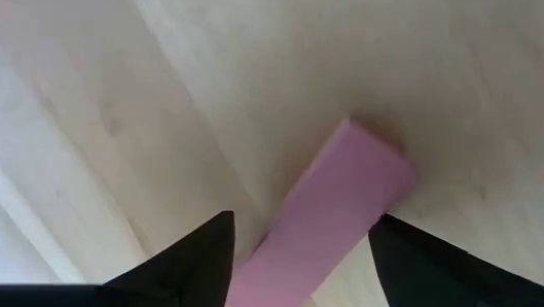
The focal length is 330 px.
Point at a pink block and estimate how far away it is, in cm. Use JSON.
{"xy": [360, 176], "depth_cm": 10.0}
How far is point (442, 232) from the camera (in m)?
0.108
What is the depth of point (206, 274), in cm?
7.3
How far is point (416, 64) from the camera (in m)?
0.093
